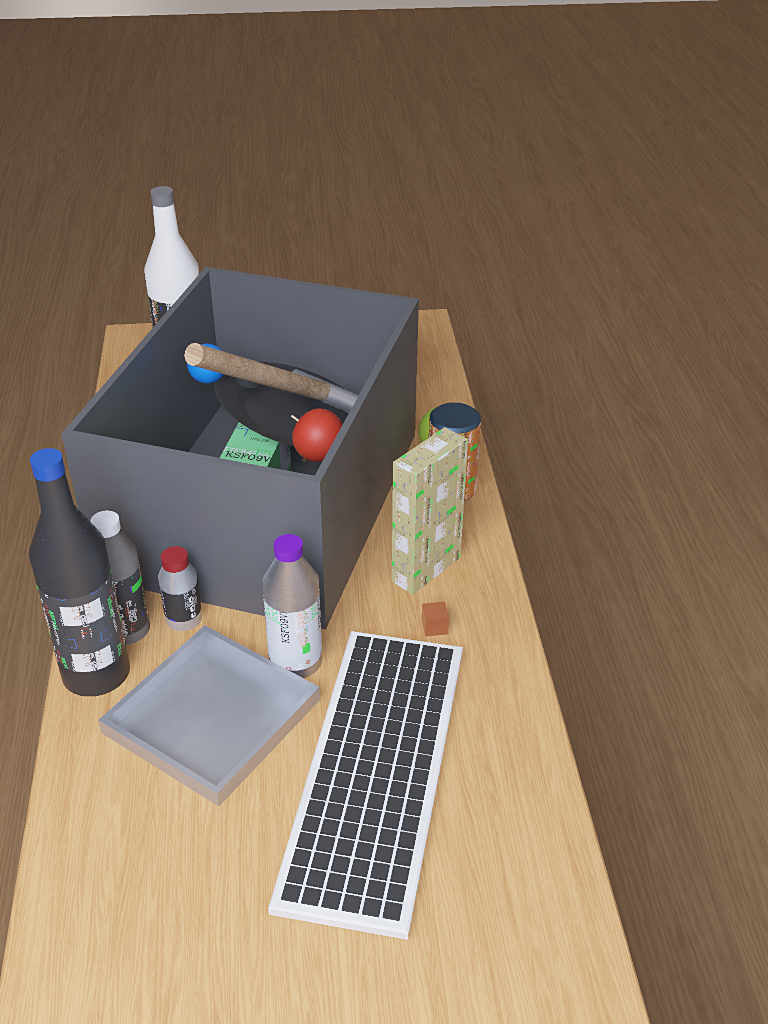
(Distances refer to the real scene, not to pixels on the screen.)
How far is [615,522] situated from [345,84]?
282.4 centimetres

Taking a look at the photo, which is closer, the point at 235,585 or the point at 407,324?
the point at 235,585

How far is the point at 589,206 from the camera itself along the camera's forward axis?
3.788 meters

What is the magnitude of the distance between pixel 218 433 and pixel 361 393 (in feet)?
1.219

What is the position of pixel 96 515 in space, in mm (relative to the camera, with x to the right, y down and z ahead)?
(-310, 4, 1229)

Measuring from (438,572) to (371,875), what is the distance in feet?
1.424

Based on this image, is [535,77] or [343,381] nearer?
[343,381]

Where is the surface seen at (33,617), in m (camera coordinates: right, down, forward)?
(-0.713, 0.214, 2.315)

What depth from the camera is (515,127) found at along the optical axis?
4.307 meters

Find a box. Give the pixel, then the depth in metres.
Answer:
(428, 509), 1.310 metres

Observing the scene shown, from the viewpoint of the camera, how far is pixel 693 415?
2870 mm

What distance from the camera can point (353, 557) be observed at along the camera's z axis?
1398 millimetres

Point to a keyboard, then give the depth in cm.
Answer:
(371, 788), 113.9 cm

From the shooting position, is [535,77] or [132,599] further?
[535,77]

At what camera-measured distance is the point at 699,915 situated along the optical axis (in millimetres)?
1815

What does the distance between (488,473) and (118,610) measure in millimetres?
565

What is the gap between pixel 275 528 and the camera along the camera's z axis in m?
1.250

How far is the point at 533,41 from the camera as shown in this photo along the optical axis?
5.068m

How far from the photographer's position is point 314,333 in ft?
5.097
